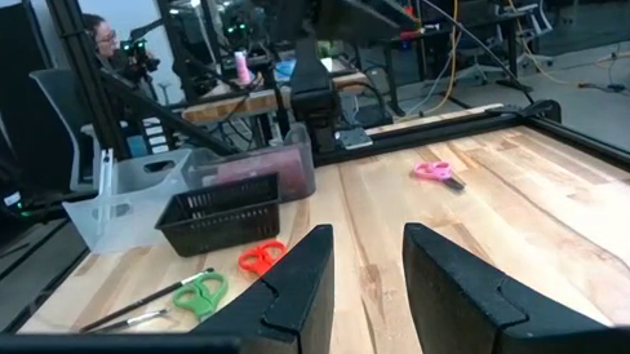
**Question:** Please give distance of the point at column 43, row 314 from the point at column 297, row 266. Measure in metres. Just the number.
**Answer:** 0.515

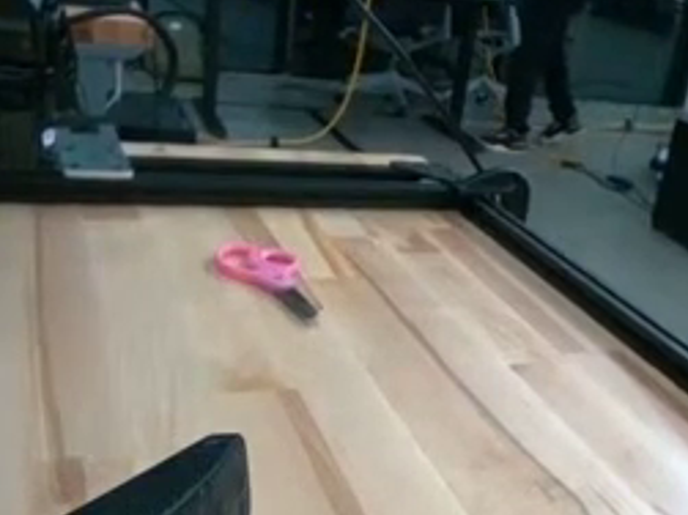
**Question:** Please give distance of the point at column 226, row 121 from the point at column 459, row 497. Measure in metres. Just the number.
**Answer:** 3.502

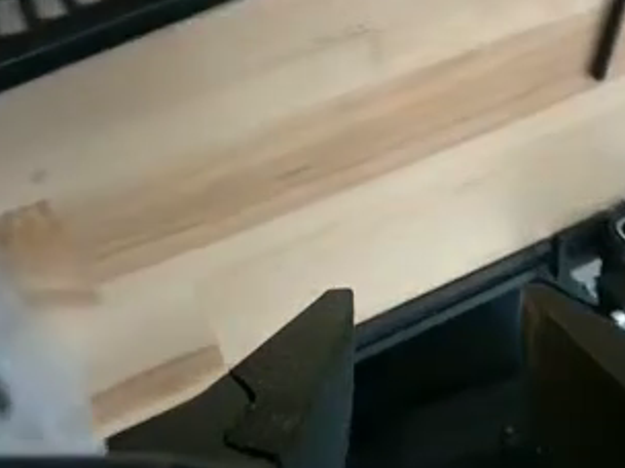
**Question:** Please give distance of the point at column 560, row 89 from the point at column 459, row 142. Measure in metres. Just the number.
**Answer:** 0.044

